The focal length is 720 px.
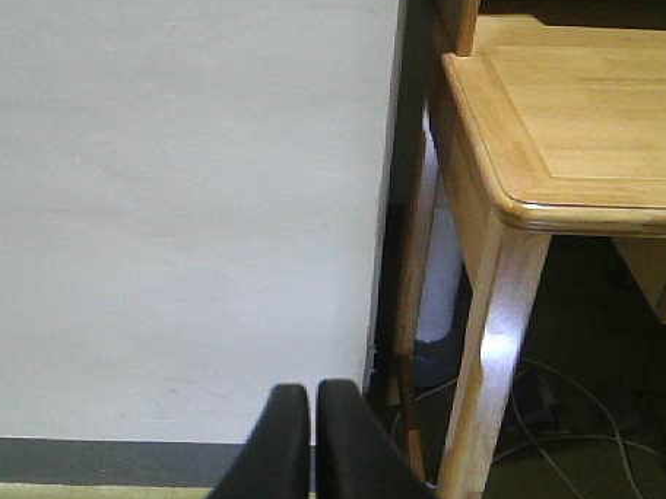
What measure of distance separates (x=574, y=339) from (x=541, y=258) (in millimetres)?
1089

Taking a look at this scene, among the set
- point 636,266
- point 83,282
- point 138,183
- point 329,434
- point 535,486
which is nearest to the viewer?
point 329,434

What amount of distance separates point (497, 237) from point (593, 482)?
86.3cm

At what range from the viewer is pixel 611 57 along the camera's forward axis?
779mm

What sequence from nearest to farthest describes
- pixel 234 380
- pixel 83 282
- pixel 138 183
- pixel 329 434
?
pixel 329 434, pixel 138 183, pixel 83 282, pixel 234 380

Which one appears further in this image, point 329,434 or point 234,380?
point 234,380

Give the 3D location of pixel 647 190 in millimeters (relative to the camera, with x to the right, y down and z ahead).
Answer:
(234, -44, 550)

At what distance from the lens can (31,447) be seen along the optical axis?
112.1 centimetres

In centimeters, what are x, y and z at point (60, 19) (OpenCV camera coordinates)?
(-28.0, -23.7, 74.1)

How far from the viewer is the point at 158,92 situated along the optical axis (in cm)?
78.9

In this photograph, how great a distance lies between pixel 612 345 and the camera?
1.558 metres

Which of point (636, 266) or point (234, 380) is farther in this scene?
point (234, 380)

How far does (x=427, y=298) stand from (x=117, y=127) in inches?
27.20

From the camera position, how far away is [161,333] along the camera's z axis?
39.13 inches

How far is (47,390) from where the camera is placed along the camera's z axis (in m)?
1.058

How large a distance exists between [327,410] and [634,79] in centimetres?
71.7

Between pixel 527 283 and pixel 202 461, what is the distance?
73.6 centimetres

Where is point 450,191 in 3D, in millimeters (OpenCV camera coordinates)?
(123, -60, 758)

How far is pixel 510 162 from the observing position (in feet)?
1.902

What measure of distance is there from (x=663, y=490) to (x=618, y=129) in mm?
869

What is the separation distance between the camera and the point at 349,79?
78.2 centimetres

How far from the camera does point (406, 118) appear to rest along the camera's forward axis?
1.056 metres

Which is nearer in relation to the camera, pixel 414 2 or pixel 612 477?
pixel 414 2
